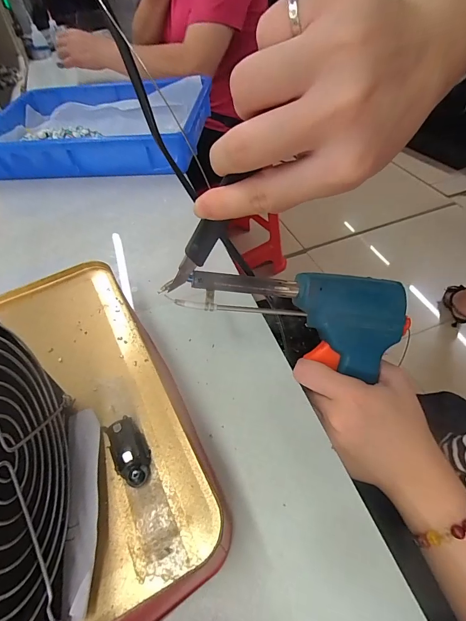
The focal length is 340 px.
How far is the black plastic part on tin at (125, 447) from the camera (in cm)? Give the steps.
Opposite edges: (121, 419), (140, 487)
Actual size ≈ 3.8 cm
Size in pixels = √((140 - 121)² + (487 - 419)²) = 71 px
Distance = focal length · actual size / size in pixels = 340 · 3.8 / 71 = 18.2 cm
